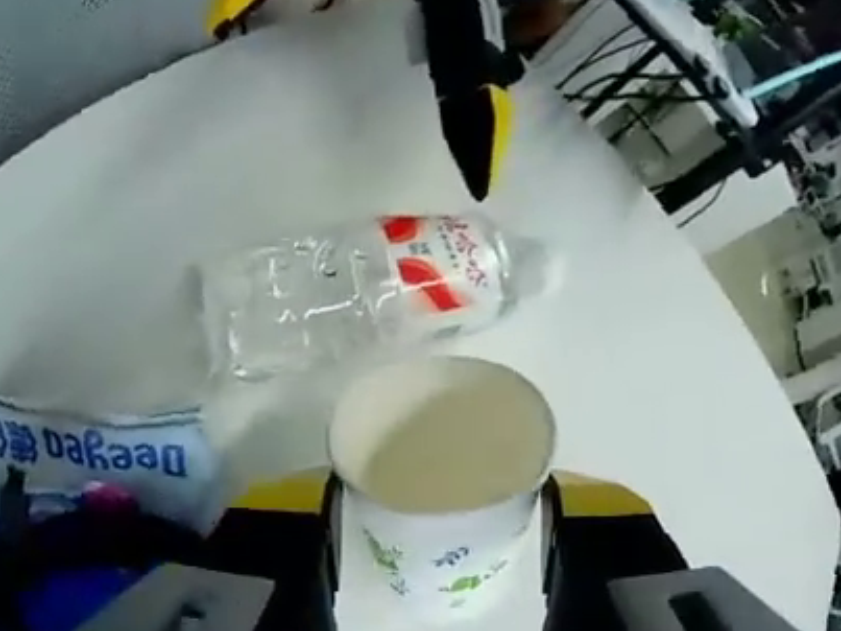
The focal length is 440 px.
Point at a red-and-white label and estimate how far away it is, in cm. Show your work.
Pixel: (445, 262)
Opposite edges: (434, 218), (461, 329)
Size in pixels = √((461 - 434)² + (329 - 218)²) = 114 px
Physical size ≈ 4.6 cm
Distance = focal length · physical size / size in pixels = 440 · 4.6 / 114 = 17.8 cm
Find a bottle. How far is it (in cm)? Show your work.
Pixel: (403, 278)
Opposite edges: (360, 224), (388, 346)
Size in pixels = √((388 - 360)² + (346 - 224)²) = 125 px
Physical size ≈ 4.6 cm
Distance = focal length · physical size / size in pixels = 440 · 4.6 / 125 = 16.2 cm
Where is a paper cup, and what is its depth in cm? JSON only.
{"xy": [441, 441], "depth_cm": 10.7}
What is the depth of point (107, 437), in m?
0.109
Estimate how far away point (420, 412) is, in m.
0.116
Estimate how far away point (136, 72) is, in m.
0.194
